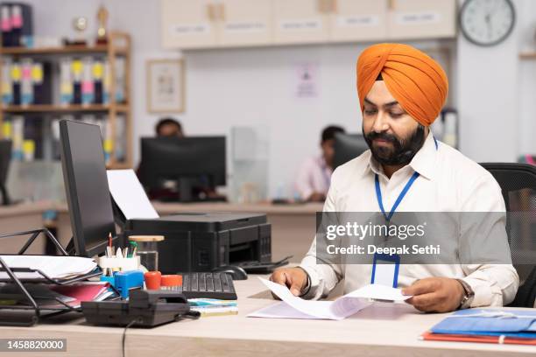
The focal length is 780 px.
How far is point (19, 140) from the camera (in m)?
6.824
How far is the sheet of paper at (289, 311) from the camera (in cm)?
160.0
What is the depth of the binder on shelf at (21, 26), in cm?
679.7
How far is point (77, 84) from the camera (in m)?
6.656
